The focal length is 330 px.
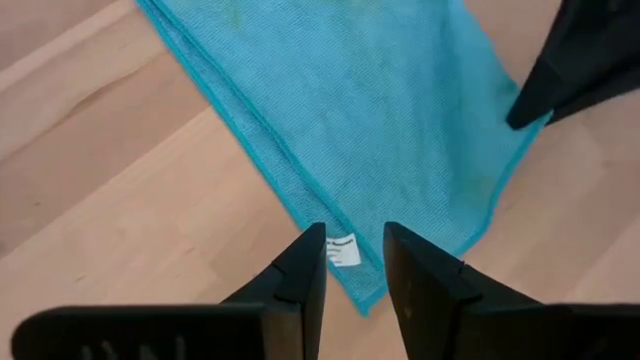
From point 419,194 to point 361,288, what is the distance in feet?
0.26

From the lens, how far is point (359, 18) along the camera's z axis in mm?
248

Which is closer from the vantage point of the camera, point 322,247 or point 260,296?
point 260,296

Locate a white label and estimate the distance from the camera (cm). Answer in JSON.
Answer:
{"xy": [344, 251], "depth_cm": 22.9}

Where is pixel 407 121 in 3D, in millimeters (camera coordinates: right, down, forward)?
(66, -45, 247)

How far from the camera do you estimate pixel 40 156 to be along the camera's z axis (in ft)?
0.67

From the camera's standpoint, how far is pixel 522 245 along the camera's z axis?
255 mm

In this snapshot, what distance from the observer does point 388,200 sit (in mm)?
239

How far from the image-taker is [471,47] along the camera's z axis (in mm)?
262

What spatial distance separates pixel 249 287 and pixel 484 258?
23.5 centimetres

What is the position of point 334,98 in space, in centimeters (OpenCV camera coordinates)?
(1.1, -6.0, 23.9)

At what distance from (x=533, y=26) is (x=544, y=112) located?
13.5cm

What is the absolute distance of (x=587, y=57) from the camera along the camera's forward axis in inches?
6.64

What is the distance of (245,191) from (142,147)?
2.85 inches

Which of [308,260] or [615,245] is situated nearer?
[308,260]

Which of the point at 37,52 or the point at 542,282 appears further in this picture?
the point at 542,282

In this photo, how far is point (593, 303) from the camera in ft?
0.85

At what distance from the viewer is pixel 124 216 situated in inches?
8.20
